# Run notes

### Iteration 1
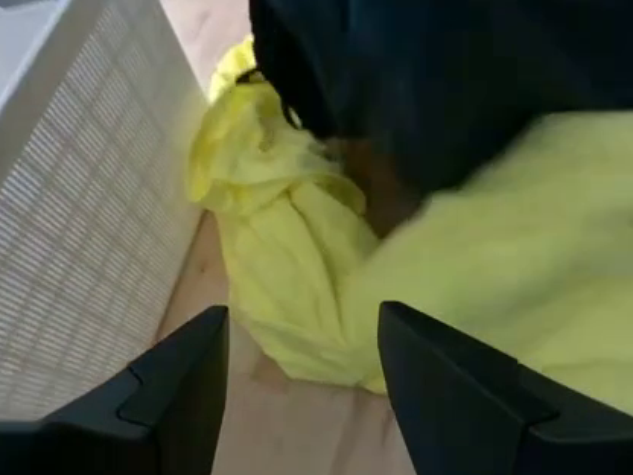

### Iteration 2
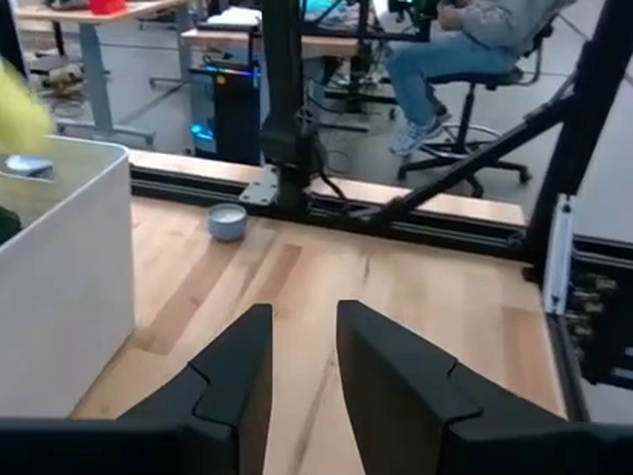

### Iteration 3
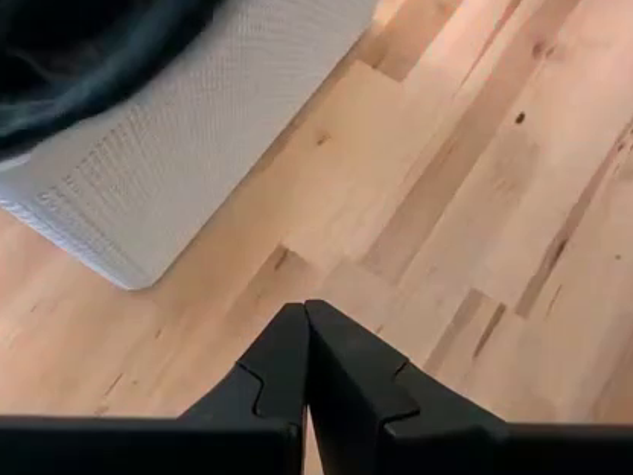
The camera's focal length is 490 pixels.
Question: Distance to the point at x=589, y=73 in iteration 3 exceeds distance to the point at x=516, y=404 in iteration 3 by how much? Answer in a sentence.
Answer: The point at x=589, y=73 in iteration 3 is more remote from the camera than the point at x=516, y=404 in iteration 3 by 4.5 in.

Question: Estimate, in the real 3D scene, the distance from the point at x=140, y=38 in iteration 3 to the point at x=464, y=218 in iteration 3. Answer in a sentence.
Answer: The distance separating the point at x=140, y=38 in iteration 3 and the point at x=464, y=218 in iteration 3 is roughly 11.9 in.

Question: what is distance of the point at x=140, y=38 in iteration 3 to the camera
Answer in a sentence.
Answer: The z-distance from the camera to the point at x=140, y=38 in iteration 3 is 6.5 in.

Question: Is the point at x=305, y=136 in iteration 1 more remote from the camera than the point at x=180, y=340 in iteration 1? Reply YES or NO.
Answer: YES.

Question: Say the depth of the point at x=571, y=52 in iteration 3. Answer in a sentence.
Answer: The distance between the camera and the point at x=571, y=52 in iteration 3 comes out to 18.8 in.

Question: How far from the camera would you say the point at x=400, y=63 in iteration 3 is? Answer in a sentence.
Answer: The distance between the camera and the point at x=400, y=63 in iteration 3 comes out to 17.9 in.

